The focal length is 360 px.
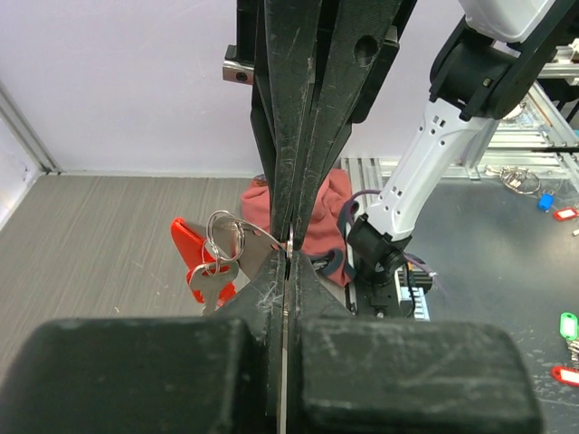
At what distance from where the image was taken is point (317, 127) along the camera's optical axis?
0.131 meters

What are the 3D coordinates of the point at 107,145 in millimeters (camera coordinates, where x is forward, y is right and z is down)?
(827, -430, -173)

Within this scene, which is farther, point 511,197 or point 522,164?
point 522,164

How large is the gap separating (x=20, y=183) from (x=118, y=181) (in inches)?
8.84

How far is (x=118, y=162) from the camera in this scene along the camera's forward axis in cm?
86.5

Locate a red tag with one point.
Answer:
(189, 260)

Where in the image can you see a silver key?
(213, 285)

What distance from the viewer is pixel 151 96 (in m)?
0.725

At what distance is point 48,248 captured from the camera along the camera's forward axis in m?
0.694

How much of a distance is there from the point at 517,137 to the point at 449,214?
0.344 metres

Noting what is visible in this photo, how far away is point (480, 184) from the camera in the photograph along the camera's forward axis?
779mm

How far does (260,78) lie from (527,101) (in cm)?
109.1

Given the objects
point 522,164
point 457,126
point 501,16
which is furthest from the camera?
point 522,164

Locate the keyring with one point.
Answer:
(223, 237)

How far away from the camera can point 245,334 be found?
0.041 metres

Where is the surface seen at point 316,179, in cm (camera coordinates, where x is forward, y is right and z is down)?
(13.7, 1.0, -1.5)

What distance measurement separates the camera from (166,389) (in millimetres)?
31

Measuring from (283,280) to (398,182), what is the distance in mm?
406

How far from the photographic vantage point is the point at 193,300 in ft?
2.020

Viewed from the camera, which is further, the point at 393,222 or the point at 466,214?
the point at 466,214
